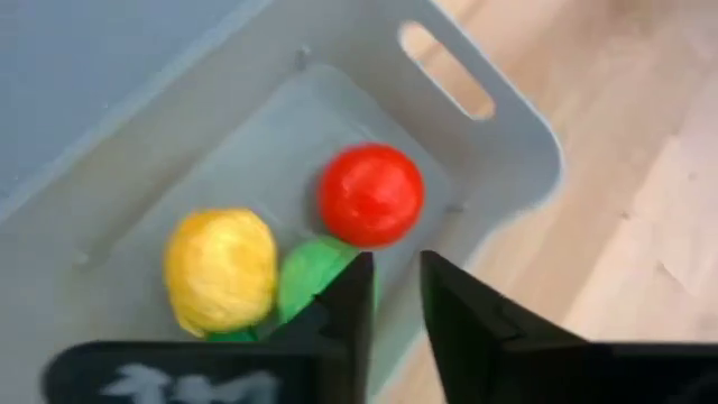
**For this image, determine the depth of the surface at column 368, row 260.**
97 millimeters

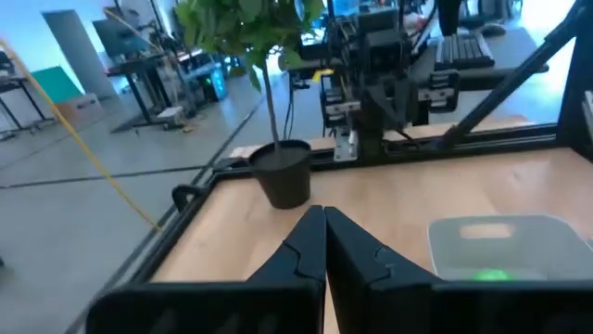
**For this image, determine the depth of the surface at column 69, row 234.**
2308 millimeters

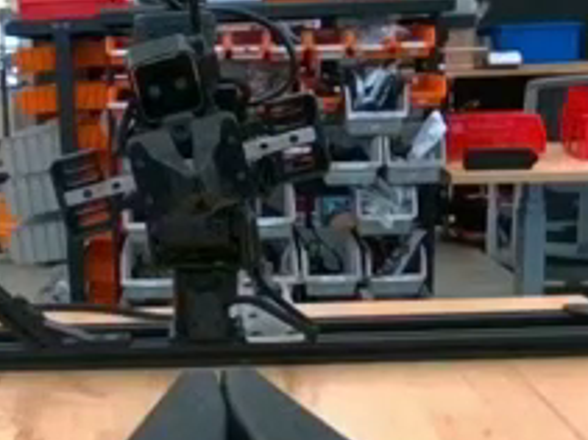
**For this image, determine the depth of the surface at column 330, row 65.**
2469 millimeters

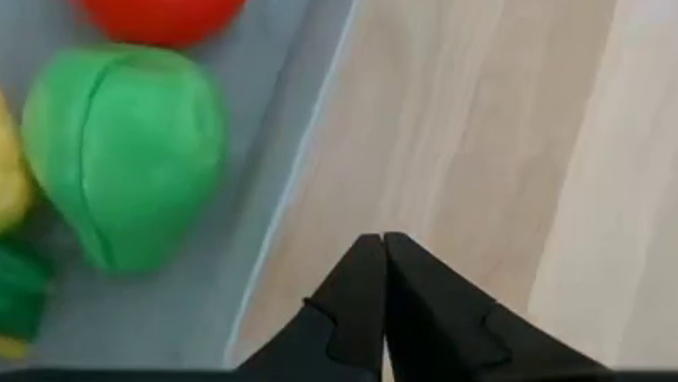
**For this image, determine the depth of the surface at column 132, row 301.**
162 millimeters

